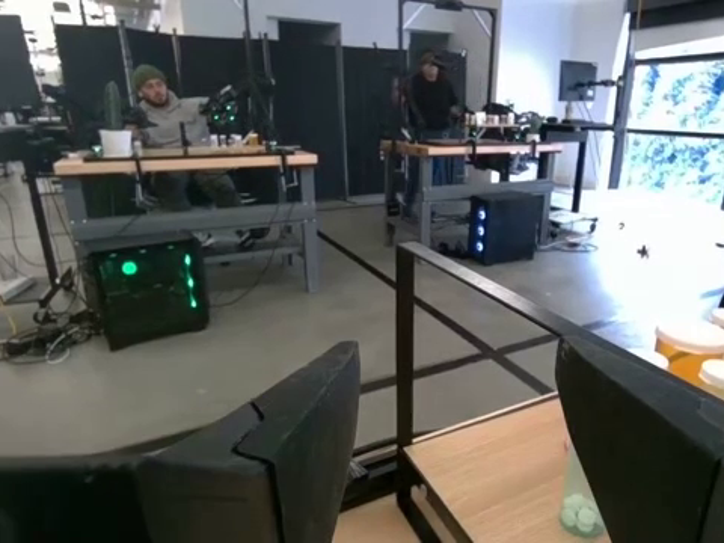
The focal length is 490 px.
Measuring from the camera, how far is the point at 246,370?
213.5 centimetres

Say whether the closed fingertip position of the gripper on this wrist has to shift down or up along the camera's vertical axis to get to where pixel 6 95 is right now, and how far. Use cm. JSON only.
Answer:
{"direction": "up", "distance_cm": 77.4}

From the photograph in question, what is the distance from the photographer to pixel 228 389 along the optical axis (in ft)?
6.559

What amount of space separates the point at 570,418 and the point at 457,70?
13.429 feet

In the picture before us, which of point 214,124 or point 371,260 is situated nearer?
point 214,124

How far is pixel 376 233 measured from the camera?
416.4 centimetres

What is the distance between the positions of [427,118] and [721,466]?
10.392ft

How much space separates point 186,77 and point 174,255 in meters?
1.812

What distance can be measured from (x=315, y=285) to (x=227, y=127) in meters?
0.996

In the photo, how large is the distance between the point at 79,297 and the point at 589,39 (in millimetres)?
4522

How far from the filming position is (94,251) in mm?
2276

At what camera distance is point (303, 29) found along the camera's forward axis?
3814 mm

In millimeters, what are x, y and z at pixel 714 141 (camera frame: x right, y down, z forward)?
(2916, -1085, 3752)

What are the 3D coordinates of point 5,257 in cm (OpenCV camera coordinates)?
(-214.9, -8.5, 316.8)

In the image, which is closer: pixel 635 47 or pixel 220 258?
pixel 220 258

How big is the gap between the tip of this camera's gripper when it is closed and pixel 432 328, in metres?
2.343

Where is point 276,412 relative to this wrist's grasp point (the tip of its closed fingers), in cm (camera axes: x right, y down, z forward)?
(-3.4, 0.0, -3.6)

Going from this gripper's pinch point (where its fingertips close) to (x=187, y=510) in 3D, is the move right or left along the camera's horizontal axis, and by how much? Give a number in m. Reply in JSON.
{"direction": "left", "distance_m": 0.036}

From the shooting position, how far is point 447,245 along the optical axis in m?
3.402

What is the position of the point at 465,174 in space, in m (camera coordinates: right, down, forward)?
(0.734, -0.687, 3.404)

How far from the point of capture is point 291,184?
8.606ft

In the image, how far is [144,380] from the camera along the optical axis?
2.090 metres

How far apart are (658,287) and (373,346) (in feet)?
5.817

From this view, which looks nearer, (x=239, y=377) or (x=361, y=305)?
(x=239, y=377)

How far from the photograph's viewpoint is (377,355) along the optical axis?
7.290ft

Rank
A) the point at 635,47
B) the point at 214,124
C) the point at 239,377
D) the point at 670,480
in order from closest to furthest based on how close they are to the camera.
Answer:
the point at 670,480 → the point at 239,377 → the point at 214,124 → the point at 635,47

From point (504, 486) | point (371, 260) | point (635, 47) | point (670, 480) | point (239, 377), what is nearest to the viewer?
point (670, 480)
